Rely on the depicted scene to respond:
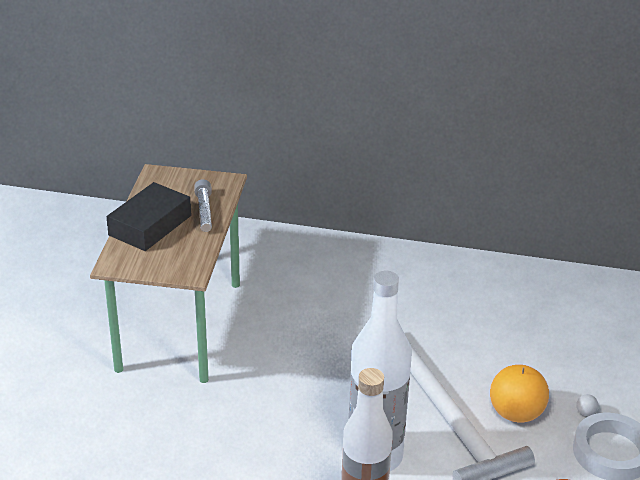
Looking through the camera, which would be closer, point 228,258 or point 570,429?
point 570,429

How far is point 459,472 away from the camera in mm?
1571

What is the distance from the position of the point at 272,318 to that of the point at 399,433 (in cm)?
35.6

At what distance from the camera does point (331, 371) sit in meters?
1.759

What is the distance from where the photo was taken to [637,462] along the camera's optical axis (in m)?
1.594

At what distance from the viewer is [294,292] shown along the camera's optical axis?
1.904 metres

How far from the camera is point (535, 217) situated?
1945 mm

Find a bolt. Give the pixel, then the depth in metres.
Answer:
(204, 203), 1.721 metres

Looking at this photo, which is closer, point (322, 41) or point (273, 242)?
point (322, 41)

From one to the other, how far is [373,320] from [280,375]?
1.023 feet

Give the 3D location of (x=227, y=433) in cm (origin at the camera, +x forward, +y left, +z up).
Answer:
(165.5, 12.7, -26.5)

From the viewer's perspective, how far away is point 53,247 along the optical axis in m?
1.987

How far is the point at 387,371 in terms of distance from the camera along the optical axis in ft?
4.895

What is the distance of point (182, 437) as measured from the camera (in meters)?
1.648

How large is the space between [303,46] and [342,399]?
1.781 feet

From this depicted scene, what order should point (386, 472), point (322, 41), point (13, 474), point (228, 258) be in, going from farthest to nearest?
1. point (228, 258)
2. point (322, 41)
3. point (13, 474)
4. point (386, 472)

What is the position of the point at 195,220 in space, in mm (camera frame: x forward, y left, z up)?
(1722, 178, 28)

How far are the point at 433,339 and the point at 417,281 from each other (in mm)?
141
